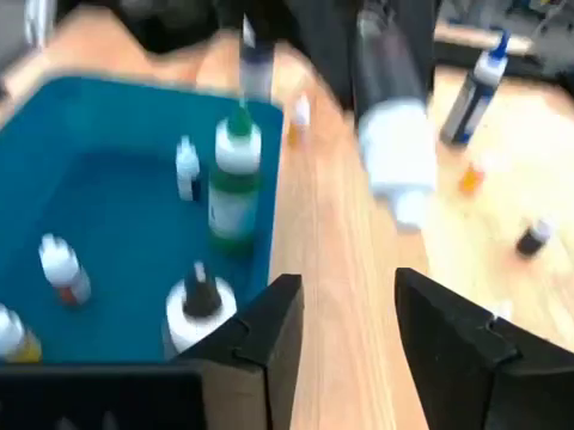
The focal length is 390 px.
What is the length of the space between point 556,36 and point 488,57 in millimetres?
3747

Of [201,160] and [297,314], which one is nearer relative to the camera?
[297,314]

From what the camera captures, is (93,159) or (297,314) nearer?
(297,314)

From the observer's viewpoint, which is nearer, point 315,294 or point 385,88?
point 385,88

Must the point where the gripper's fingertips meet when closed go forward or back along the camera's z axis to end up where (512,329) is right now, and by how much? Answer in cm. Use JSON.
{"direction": "back", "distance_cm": 4.1}

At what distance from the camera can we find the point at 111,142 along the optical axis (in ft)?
1.169

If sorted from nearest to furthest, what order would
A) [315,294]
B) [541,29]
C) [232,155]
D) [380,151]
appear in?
[380,151]
[232,155]
[315,294]
[541,29]

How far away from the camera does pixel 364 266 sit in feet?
0.988

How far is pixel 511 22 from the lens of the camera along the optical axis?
329.7 centimetres

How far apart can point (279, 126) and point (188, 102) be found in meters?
0.078

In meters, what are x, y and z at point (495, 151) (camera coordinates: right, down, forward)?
(0.244, -0.075, 0.437)

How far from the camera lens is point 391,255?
31.3cm

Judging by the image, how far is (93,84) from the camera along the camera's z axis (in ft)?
1.058

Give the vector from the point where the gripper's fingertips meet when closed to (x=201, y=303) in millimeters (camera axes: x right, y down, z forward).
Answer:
(-50, 14, 40)

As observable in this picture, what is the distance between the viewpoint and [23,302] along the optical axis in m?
0.251

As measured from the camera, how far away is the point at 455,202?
1.206 feet

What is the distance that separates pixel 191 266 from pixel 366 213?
0.511 feet

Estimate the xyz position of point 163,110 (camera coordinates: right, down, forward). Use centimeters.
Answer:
(-10.3, -8.8, 33.4)

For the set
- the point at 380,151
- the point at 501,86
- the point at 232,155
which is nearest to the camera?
the point at 380,151

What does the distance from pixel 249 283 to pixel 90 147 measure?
19.6 cm

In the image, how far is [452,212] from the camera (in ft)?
1.173

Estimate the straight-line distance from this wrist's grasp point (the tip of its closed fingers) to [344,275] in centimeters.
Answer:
18.9

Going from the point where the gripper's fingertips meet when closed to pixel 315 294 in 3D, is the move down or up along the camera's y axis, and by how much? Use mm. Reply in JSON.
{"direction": "down", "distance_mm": 38}

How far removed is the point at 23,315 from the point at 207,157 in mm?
185

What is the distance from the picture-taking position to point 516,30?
3131 millimetres

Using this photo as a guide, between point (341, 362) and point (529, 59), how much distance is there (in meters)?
0.606

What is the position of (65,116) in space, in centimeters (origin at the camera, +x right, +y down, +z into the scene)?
(-17.9, -8.0, 32.6)
